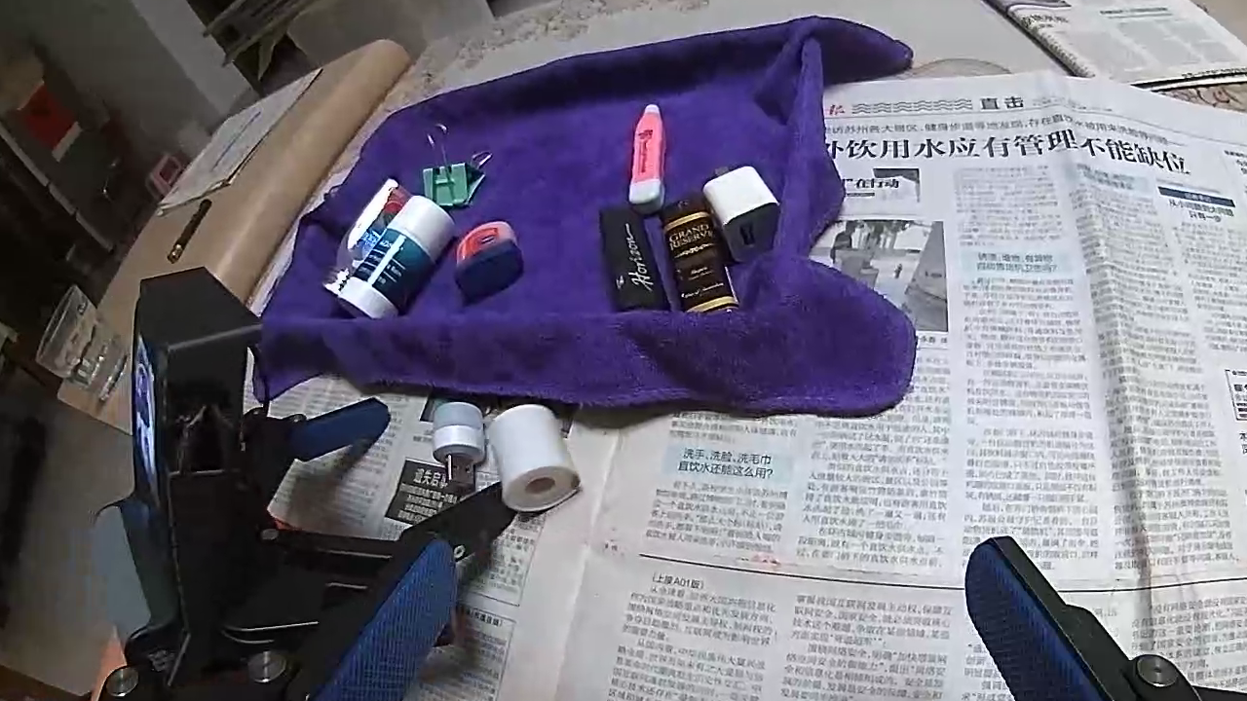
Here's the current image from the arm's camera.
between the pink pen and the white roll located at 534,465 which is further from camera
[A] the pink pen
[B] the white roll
[A] the pink pen
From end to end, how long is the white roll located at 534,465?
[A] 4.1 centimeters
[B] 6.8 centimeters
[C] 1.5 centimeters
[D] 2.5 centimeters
[A] 4.1 centimeters
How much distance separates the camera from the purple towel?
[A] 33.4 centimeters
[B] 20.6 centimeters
[B] 20.6 centimeters
